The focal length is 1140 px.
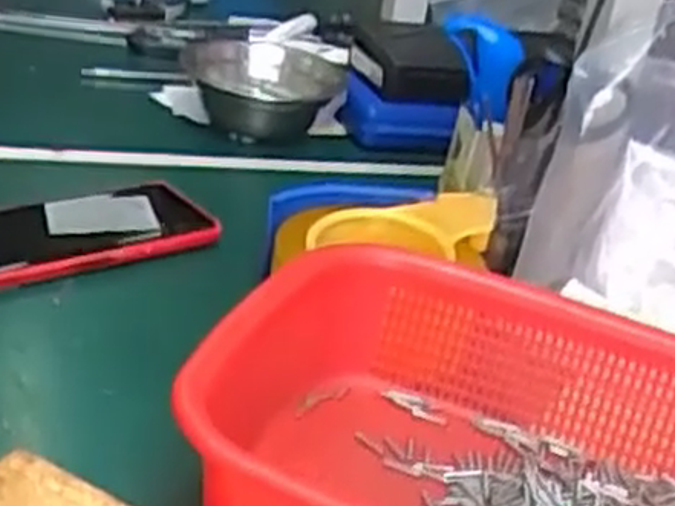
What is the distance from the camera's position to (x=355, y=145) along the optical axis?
0.86 m

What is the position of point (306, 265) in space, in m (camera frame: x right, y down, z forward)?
(-0.015, 0.006, 0.539)

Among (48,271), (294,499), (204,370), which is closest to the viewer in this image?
(294,499)

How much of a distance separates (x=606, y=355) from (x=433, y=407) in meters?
0.09

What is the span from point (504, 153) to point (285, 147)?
191mm

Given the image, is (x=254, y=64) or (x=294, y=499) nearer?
(x=294, y=499)

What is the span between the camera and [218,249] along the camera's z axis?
693mm

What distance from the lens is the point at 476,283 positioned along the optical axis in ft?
1.81

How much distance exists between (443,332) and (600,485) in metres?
0.10

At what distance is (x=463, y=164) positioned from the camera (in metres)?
0.70

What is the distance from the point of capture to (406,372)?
576 mm

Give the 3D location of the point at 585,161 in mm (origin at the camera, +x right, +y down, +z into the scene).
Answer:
(138, -52, 652)

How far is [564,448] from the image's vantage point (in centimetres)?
55.1

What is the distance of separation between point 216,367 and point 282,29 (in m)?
0.67

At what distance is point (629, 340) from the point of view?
534 mm

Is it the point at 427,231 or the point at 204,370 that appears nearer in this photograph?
the point at 204,370

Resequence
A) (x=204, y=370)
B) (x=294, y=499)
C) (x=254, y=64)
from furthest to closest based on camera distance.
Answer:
(x=254, y=64), (x=204, y=370), (x=294, y=499)

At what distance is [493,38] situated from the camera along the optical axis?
67.4cm

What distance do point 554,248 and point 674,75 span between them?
11.2 centimetres

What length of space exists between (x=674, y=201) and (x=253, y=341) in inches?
10.27

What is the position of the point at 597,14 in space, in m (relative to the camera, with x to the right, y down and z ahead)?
(0.143, -0.132, 0.642)

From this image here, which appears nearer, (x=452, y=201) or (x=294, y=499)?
(x=294, y=499)

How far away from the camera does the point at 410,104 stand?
852mm
